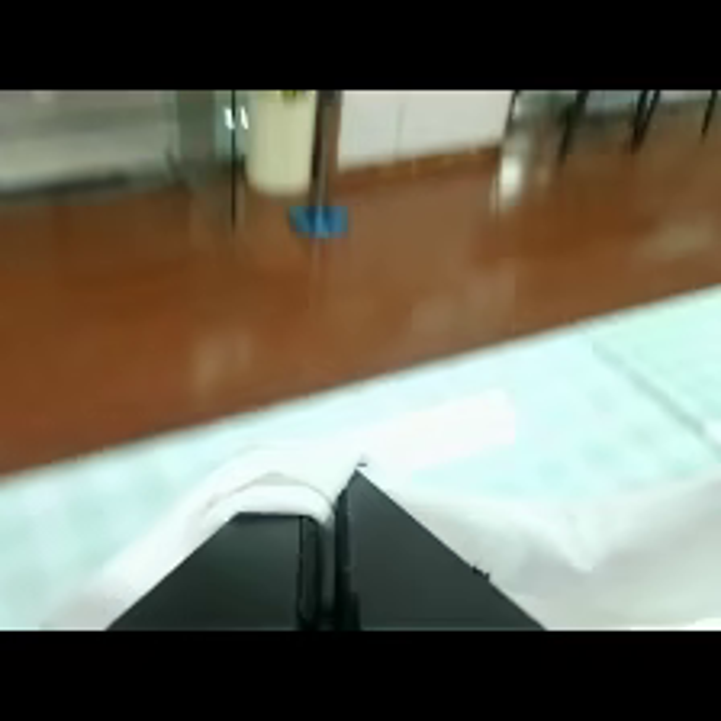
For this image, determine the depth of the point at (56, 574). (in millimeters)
about 802 mm

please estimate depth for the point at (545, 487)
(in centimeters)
about 95.3 cm

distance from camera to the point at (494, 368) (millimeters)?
about 1125 mm

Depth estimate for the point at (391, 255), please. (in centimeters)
about 225.8 cm

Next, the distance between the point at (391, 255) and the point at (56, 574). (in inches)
about 63.8 in

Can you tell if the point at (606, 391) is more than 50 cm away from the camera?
yes

